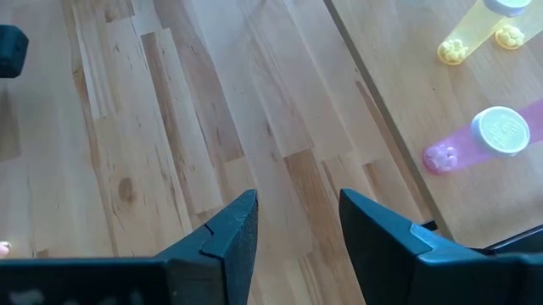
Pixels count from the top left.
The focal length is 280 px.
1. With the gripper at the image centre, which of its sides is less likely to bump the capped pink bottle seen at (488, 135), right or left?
left
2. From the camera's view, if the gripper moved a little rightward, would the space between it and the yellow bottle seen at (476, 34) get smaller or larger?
smaller
